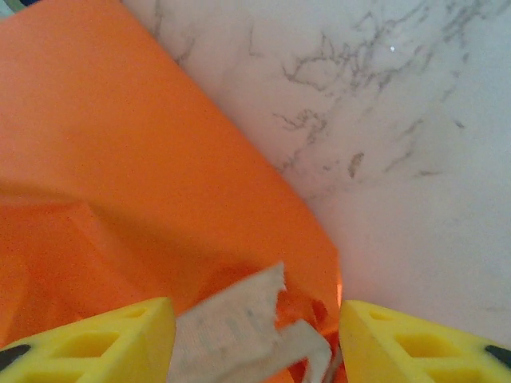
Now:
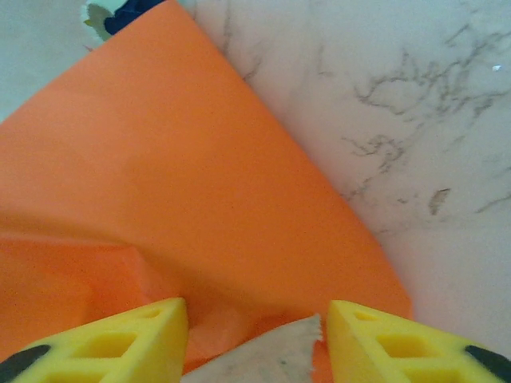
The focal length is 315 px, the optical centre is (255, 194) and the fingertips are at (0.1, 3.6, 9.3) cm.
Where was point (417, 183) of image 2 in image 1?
[338, 150]
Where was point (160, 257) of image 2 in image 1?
[112, 214]
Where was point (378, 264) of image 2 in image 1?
[310, 226]
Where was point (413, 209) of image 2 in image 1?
[336, 174]
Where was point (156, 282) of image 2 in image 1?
[109, 238]
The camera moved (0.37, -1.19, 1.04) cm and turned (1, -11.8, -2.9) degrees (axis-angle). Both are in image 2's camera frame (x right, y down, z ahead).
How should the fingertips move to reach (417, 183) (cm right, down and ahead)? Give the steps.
Same point in image 1: (338, 150)
Lens distortion: small
Corrected for the turn = (338, 150) rotated by (-1, 11.8, 2.9) degrees = (414, 159)
Parallax in y = 159 - 183 = -24 px
Pixels from centre = 159 - 194 = -35 px
Depth = (focal length * move down - pixels from centre * move ahead) / parallax = (315 * (-1.19) - (-35) * 1.04) / (-24) = (-374.85 - (-36.4)) / (-24) = -338.45 / (-24) = 14.1 cm
Right of the camera = (x - centre x) * depth / focal length = (417 - 255) * 14.1 / 315 = 7.3 cm
Down from the camera = (y - centre y) * depth / focal length = (183 - 194) * 14.1 / 315 = -0.5 cm
Offset = (right, down, depth) - fingertips = (7.3, -0.5, 14.1) - (0.1, 3.6, 9.3) = (7.2, -4.1, 4.8) cm
If I closed now, would that point be between the fingertips? no
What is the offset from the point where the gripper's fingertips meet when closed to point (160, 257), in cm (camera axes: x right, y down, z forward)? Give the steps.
Same point in image 1: (112, 214)
Lens distortion: small
Corrected for the turn = (112, 214) rotated by (-1, 11.8, 2.9) degrees = (183, 213)
Parallax in y = 213 - 257 = -44 px
Pixels from centre = 213 - 194 = 19 px
Depth = (focal length * move down - pixels from centre * move ahead) / parallax = (315 * (-1.19) - 19 * 1.04) / (-44) = (-374.85 - 19.76) / (-44) = -394.61 / (-44) = 9.0 cm
Right of the camera = (x - centre x) * depth / focal length = (160 - 255) * 9.0 / 315 = -2.7 cm
Down from the camera = (y - centre y) * depth / focal length = (257 - 194) * 9.0 / 315 = 1.8 cm
Offset = (right, down, depth) - fingertips = (-2.7, 1.8, 9.0) - (0.1, 3.6, 9.3) = (-2.8, -1.8, -0.3) cm
If I closed now, would that point be between the fingertips? maybe
